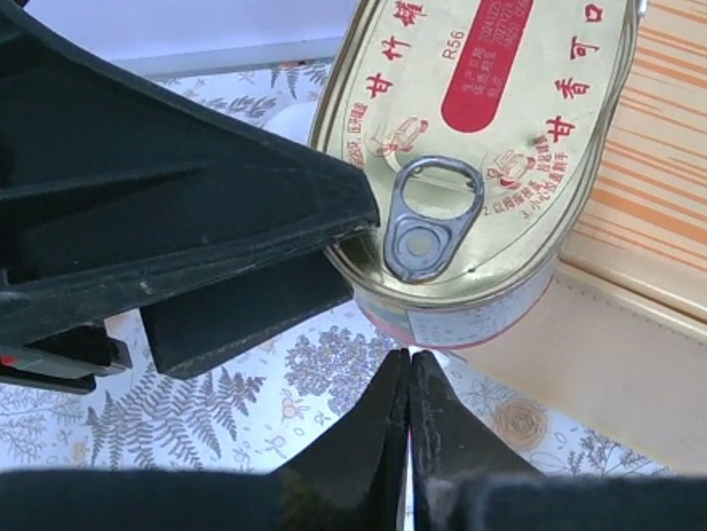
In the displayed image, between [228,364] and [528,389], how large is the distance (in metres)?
0.24

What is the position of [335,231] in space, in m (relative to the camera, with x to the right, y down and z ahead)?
(-0.003, -0.007, 0.134)

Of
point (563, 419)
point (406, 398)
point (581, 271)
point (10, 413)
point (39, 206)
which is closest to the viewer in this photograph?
point (406, 398)

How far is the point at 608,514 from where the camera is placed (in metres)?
0.03

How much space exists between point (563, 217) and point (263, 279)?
9.5 centimetres

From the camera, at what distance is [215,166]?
13.8cm

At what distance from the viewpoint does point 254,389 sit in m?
0.51

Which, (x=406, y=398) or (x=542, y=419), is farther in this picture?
(x=542, y=419)

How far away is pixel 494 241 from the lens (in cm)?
13.2

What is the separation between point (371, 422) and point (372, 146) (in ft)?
0.24

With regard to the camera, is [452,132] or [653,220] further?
[653,220]

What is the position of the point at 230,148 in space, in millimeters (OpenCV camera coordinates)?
(-26, -25, 140)

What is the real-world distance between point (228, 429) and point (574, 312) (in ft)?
1.21

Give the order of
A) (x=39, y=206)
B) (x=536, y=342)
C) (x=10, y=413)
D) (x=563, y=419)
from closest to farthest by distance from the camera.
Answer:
(x=39, y=206) < (x=536, y=342) < (x=563, y=419) < (x=10, y=413)

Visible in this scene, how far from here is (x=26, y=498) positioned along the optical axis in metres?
0.04

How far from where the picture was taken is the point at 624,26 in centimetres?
14.5

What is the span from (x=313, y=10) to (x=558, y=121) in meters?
0.49

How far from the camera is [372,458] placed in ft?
0.27

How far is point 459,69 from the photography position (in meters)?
0.15

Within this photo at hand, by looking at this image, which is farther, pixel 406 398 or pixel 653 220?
pixel 653 220

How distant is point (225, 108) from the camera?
0.61 m

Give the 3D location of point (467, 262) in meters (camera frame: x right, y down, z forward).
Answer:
(0.024, -0.001, 0.131)
